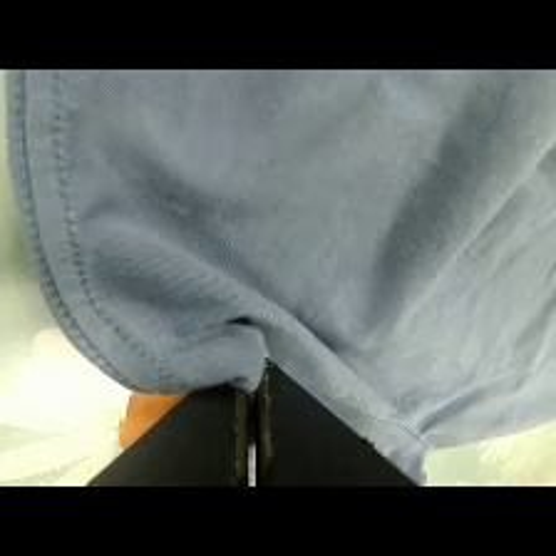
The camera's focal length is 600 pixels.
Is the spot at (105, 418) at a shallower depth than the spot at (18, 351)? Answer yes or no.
No.
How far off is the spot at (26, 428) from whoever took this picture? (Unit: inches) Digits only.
6.9
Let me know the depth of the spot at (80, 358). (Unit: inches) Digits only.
6.9
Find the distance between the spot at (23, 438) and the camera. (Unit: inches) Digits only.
6.9
